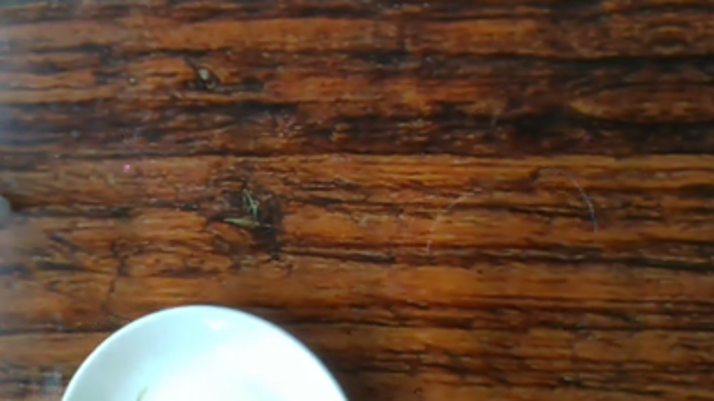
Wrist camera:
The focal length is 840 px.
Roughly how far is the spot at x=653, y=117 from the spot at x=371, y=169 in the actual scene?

87 millimetres.

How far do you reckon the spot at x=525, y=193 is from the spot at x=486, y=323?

43 millimetres.

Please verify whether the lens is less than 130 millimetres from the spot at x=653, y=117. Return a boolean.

False

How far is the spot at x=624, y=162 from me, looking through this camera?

256 millimetres.

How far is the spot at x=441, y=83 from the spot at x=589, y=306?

83 millimetres.

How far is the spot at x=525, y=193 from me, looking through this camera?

262 millimetres.

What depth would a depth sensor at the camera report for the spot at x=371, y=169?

270 millimetres.

